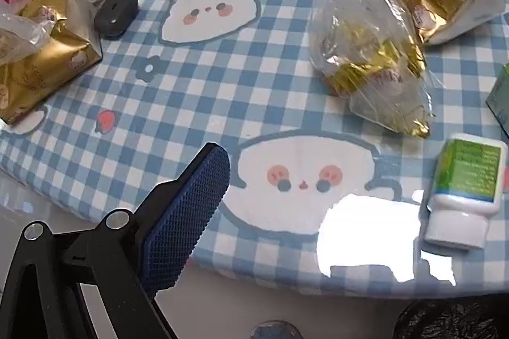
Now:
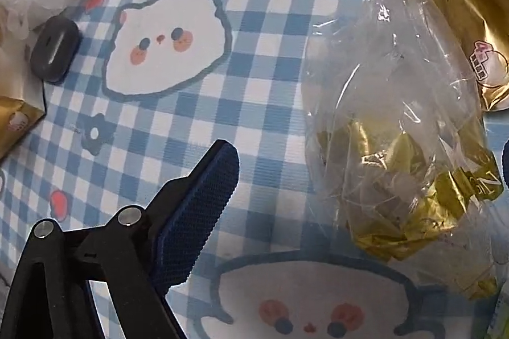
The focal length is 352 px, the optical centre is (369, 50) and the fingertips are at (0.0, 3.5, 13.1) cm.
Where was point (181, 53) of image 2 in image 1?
[224, 17]
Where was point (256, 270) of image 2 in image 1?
[268, 144]
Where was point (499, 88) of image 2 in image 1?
[430, 30]
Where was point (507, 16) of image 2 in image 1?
out of view
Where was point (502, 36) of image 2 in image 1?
[433, 4]
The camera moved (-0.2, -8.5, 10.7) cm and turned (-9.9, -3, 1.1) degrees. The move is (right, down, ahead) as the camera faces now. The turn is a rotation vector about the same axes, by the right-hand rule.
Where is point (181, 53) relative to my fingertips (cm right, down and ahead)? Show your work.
Same point in image 1: (224, 17)
Lens distortion: large, but it mostly cancels out here
Without the rotation = (224, 17) rotated by (9.9, 3, -1.1) degrees = (240, -42)
Shift in y = -42 - 53 = -95 px
Pixels from centre = -42 - 50 = -92 px
Depth = (focal length · move down - pixels from centre · move ahead) / shift = (352 · (-8.5) - (-92) · 10.7) / (-95) = (-2992 - (-984.4)) / (-95) = -2007.6 / (-95) = 21.1 cm
Right of the camera ≈ -12.5 cm
Down from the camera ≈ 0.2 cm
From the fingertips = (right, down, depth) - fingertips = (-12.5, 0.2, 21.1) - (0.0, 3.5, 13.1) = (-12.5, -3.3, 8.0) cm
If I closed now, would that point be between the fingertips? no
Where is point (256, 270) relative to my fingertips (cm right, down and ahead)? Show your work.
Same point in image 1: (268, 144)
Lens distortion: too large to triangulate
Depth ≈ 14.6 cm
Right of the camera ≈ -5.8 cm
Down from the camera ≈ 11.2 cm
From the fingertips = (right, down, depth) - fingertips = (-5.8, 11.2, 14.6) - (0.0, 3.5, 13.1) = (-5.8, 7.7, 1.5) cm
If I closed now, would that point be between the fingertips? no
